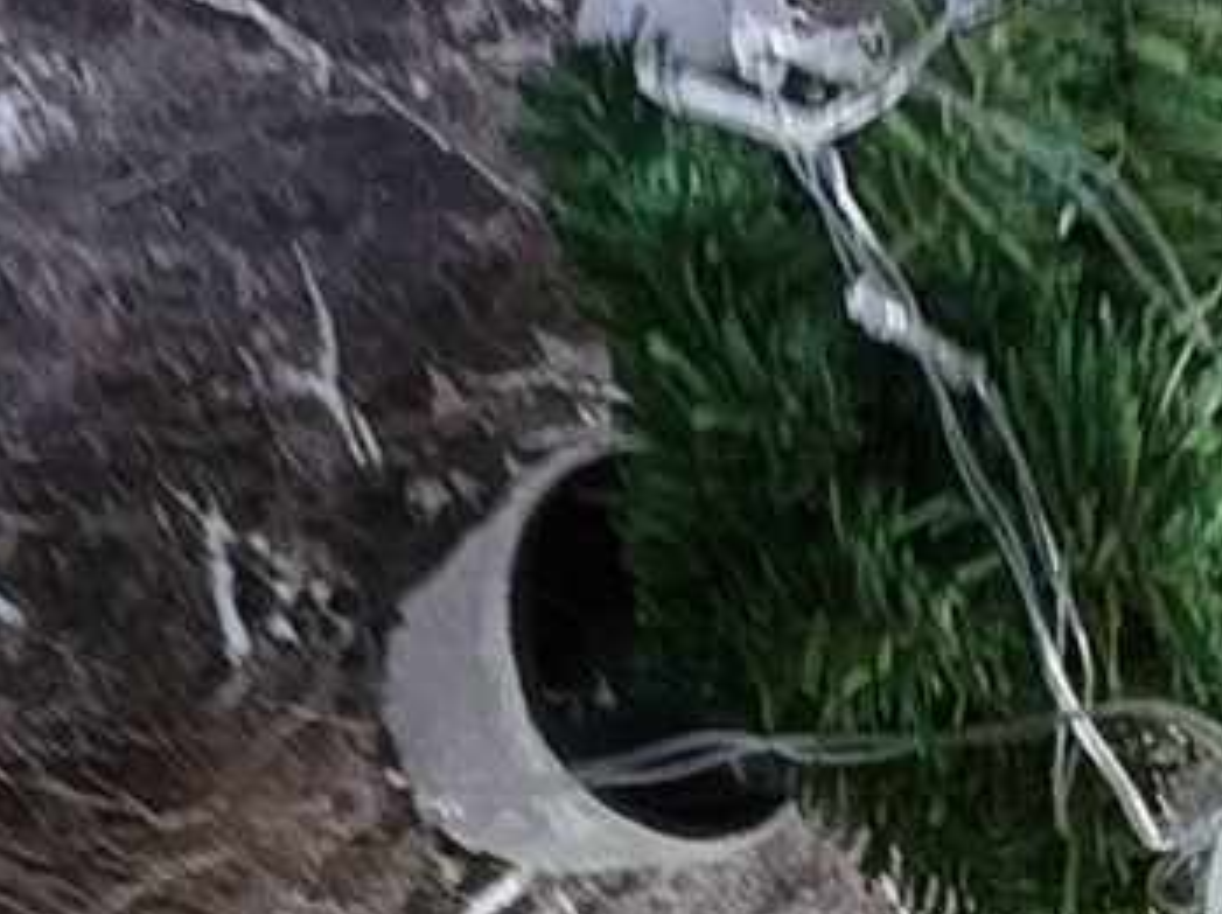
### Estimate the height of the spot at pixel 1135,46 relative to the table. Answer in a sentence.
Relative to the table, the height of the spot at pixel 1135,46 is 9.0 inches.

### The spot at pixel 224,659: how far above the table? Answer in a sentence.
The spot at pixel 224,659 is 0.0 inches above the table.

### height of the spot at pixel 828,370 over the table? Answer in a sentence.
Relative to the table, the height of the spot at pixel 828,370 is 6.9 inches.

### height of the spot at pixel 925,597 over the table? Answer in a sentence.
The spot at pixel 925,597 is 6.9 inches above the table.

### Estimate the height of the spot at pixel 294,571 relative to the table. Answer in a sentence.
The spot at pixel 294,571 is 0.0 inches above the table.

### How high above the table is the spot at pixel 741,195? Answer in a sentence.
The spot at pixel 741,195 is 6.7 inches above the table.

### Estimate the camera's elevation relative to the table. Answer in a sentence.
The lens's height over the table is 10.3 inches.

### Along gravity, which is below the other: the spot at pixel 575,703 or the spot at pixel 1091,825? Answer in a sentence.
Of the spot at pixel 575,703 and the spot at pixel 1091,825, the spot at pixel 575,703 is lower.

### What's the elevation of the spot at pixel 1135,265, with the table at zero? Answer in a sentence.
Measured up from the table, the spot at pixel 1135,265 is at 8.5 inches.

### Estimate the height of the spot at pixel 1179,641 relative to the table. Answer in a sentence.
Measured up from the table, the spot at pixel 1179,641 is at 7.9 inches.

